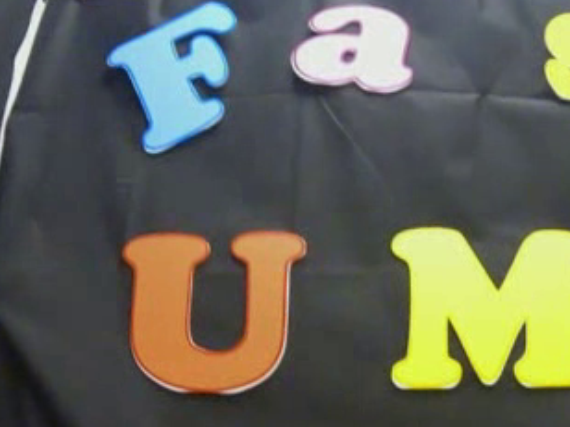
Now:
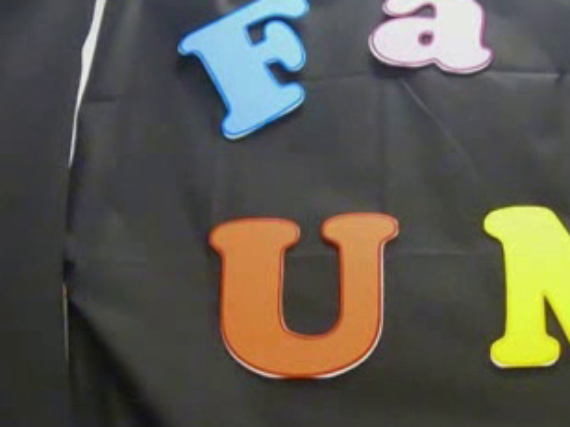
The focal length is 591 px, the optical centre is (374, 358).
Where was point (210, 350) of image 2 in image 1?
[119, 362]
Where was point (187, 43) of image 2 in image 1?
[116, 55]
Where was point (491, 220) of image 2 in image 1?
[398, 242]
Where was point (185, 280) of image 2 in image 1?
[99, 292]
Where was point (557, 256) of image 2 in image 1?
[464, 278]
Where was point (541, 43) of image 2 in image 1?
[464, 63]
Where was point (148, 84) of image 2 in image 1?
[77, 95]
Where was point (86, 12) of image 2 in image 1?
[22, 21]
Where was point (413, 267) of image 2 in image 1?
[319, 286]
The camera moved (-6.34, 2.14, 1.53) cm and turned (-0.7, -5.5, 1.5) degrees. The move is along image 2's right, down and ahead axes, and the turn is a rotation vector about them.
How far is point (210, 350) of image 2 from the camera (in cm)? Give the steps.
Same point in image 1: (119, 362)
Lens distortion: too large to triangulate
Depth ≈ 90.2 cm
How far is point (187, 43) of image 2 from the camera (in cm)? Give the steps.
Same point in image 1: (116, 55)
Lens distortion: too large to triangulate
Depth ≈ 94.2 cm
